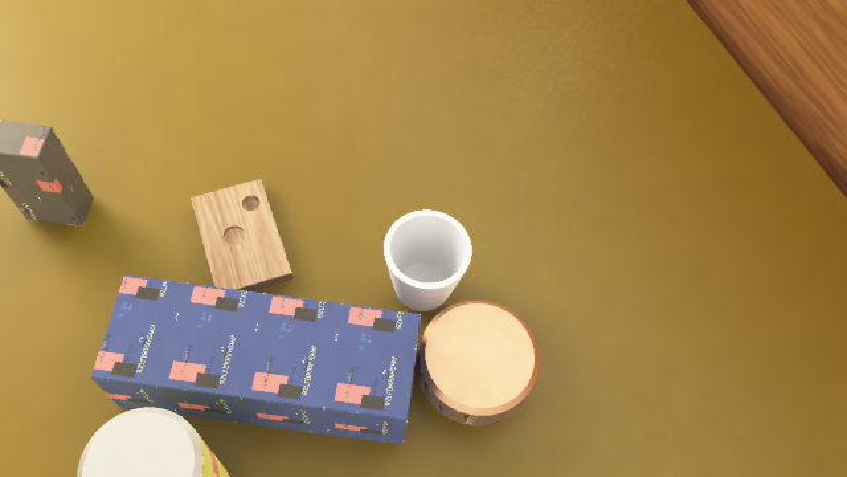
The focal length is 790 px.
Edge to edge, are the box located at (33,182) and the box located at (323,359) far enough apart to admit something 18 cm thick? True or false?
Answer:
false
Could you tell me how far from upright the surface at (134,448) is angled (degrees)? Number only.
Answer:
90
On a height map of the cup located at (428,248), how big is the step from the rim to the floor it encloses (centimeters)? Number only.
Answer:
6
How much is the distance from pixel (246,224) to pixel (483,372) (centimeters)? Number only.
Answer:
22
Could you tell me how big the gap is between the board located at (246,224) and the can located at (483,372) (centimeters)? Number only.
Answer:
11
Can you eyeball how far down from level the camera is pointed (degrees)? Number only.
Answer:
62
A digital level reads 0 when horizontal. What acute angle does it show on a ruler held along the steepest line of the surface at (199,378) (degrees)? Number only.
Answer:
0
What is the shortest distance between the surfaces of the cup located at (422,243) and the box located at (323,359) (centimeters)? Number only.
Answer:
2
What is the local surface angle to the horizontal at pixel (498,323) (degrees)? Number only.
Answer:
0
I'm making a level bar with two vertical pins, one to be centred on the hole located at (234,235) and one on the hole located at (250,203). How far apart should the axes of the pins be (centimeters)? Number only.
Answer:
3
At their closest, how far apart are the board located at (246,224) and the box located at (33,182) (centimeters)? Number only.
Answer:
8
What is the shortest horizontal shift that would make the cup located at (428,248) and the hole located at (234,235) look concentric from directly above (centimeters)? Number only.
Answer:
15
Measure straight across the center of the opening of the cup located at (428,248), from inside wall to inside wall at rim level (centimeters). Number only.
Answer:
5
